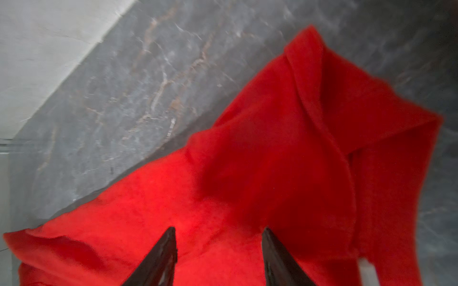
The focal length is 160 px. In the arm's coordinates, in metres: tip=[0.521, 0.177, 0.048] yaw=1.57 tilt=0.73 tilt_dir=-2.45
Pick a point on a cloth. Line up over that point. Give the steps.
Cloth: pixel (309, 161)
Spot straight below the gripper: (231, 222)
Error right in the image ≈ 0.049 m
Error up in the image ≈ 0.041 m
Image right, in the arm's axes = (cos(yaw), sin(yaw)) = (cos(1.57), sin(1.57)) = (0.001, 1.000)
Image up, in the arm's axes = (-sin(yaw), cos(yaw)) = (-1.000, 0.001)
Move = error right · image right + error up · image up = 0.049 · (0.001, 1.000) + 0.041 · (-1.000, 0.001) = (-0.041, 0.049) m
Goal = tip + move = (0.521, 0.177) + (-0.041, 0.049) = (0.480, 0.226) m
Distance to move = √((-0.041)² + 0.049²) = 0.064 m
Already lined up (within 0.02 m)? 0.064 ≥ 0.02, so no
